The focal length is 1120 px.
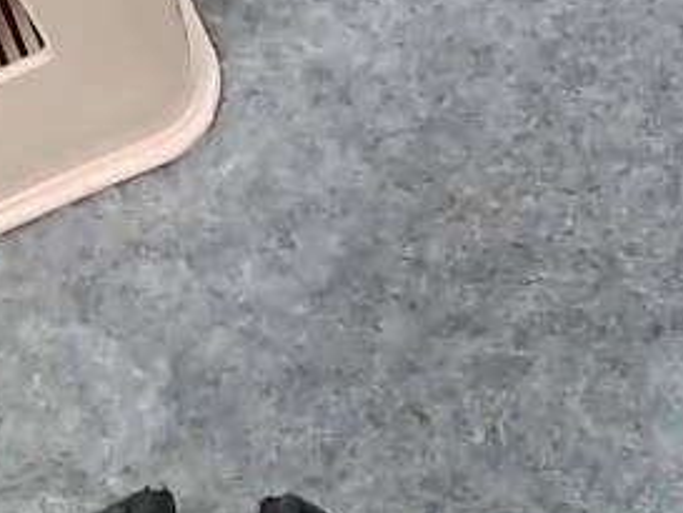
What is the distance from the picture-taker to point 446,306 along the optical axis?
229 millimetres

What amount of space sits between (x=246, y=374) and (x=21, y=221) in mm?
58

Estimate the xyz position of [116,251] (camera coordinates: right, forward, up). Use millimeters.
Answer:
(-47, 235, 1)

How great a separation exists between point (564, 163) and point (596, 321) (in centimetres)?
3.4

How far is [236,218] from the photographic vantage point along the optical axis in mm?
236

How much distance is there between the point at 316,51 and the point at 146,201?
1.92 inches

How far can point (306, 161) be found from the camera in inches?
9.42

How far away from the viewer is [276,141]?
9.48 inches

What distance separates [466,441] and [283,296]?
47 mm

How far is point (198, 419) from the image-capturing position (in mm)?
224

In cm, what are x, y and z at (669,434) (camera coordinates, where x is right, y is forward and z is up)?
(6.3, 22.0, -3.4)

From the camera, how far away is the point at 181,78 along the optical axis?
231 mm

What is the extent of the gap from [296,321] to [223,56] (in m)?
0.061

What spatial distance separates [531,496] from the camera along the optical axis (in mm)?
218

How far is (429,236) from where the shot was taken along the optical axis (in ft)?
0.766

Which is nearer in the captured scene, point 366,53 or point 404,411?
point 404,411

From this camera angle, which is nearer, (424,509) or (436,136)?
(424,509)

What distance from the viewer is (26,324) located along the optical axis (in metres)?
0.231

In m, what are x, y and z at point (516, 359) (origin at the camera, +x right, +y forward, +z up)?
(0.035, 0.225, -0.020)

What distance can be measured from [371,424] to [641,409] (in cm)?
5.2

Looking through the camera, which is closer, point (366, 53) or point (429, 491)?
point (429, 491)
